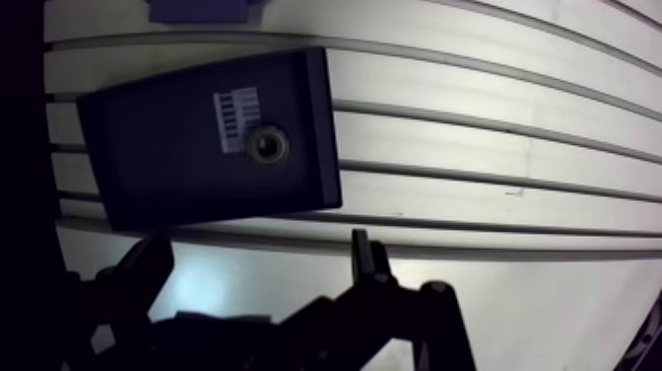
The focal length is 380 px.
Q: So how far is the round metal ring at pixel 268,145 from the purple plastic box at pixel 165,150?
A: 9.2 cm
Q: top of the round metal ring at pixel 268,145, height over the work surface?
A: 1.7 cm
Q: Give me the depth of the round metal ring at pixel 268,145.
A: 30.0 cm
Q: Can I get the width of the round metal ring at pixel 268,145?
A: 3.3 cm
